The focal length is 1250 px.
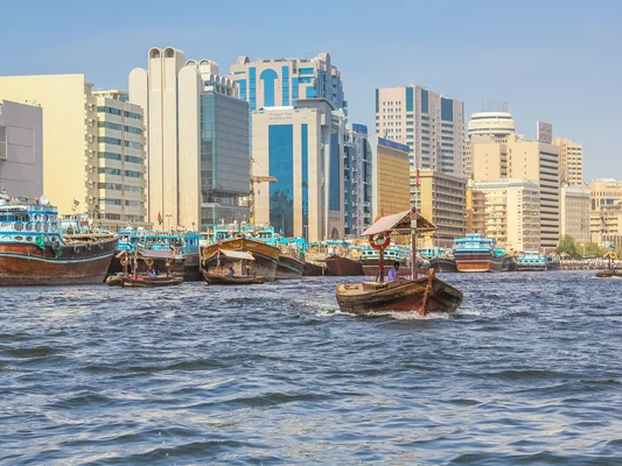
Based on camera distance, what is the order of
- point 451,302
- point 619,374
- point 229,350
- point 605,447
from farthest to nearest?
point 451,302 > point 229,350 > point 619,374 > point 605,447

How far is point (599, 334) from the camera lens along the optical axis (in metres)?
44.4

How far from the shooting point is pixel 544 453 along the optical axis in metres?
21.0

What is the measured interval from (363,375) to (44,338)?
15.0 meters

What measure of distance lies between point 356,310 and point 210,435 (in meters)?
28.7

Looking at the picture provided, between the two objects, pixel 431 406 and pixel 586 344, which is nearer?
pixel 431 406

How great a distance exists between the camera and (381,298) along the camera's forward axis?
49.1 m

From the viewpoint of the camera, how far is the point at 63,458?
2094 cm

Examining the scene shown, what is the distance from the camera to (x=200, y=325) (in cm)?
4943

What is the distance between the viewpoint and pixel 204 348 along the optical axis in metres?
38.3

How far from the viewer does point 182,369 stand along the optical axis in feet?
107

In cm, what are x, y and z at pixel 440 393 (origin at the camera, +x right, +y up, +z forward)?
(288, -357, 2783)

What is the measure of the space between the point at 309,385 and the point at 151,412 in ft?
17.0

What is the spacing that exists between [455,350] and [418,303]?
1174cm

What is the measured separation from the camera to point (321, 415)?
24984 mm

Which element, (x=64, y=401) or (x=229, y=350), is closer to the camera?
(x=64, y=401)

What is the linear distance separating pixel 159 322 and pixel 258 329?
5.78 metres

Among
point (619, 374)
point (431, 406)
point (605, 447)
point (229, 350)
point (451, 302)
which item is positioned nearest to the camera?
point (605, 447)

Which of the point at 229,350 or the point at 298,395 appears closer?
the point at 298,395

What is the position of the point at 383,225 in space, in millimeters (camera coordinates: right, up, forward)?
(3081, 323, 53280)

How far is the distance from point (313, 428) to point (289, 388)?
5.05 m

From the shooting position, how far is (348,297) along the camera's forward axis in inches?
2025

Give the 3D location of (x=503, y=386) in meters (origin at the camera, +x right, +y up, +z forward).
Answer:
(4.48, -3.57, 29.07)
